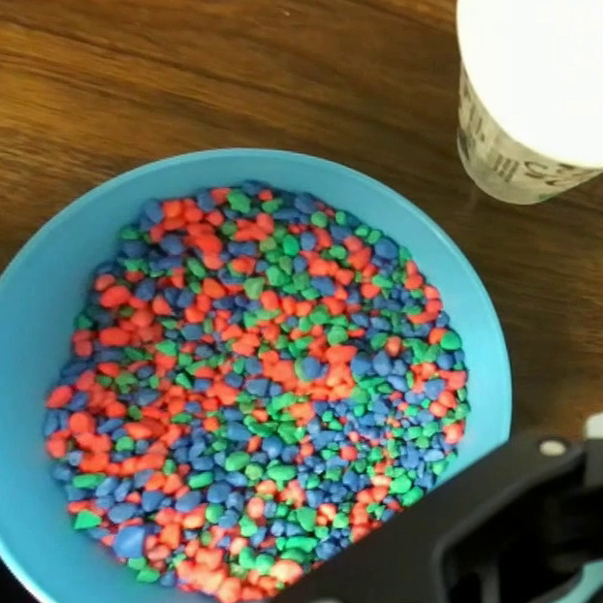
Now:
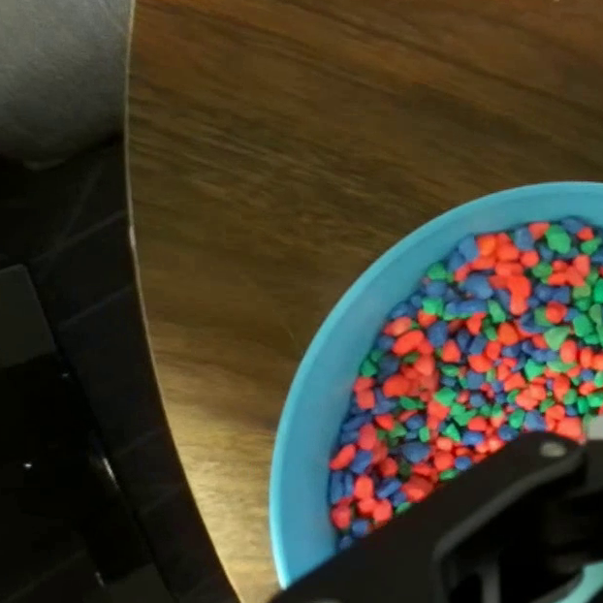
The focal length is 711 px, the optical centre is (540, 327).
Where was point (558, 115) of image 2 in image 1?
[294, 110]
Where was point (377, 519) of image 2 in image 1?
[97, 452]
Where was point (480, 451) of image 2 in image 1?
[209, 396]
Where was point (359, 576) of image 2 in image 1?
on the gripper
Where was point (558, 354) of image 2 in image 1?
[260, 303]
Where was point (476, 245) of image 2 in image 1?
[160, 208]
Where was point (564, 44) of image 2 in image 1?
[296, 49]
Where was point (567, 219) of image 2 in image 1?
[245, 183]
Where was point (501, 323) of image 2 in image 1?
[205, 278]
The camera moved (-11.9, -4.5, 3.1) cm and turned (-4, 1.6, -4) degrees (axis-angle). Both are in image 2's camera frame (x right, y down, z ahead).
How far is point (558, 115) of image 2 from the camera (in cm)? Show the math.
In image 1: (294, 110)
Lens distortion: small
Corrected for the turn = (294, 110) rotated by (4, -1.6, 4) degrees = (283, 34)
Shift in x = 283 - 558 = -275 px
Pixels from centre = 283 - 540 = -257 px
Depth = (focal length * move right - pixels from centre * move ahead) / shift = (711 * (-11.9) - (-257) * 3.1) / (-275) = (-8460.9 - (-796.7)) / (-275) = -7664.2 / (-275) = 27.9 cm
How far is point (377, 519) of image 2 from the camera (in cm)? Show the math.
In image 1: (97, 452)
Lens distortion: small
Corrected for the turn = (97, 452) rotated by (4, -1.6, 4) degrees = (67, 371)
Shift in x = 67 - 377 = -310 px
Pixels from centre = 67 - 540 = -473 px
Depth = (focal length * move right - pixels from centre * move ahead) / shift = (711 * (-11.9) - (-473) * 3.1) / (-310) = (-8460.9 - (-1466.3)) / (-310) = -6994.6 / (-310) = 22.6 cm
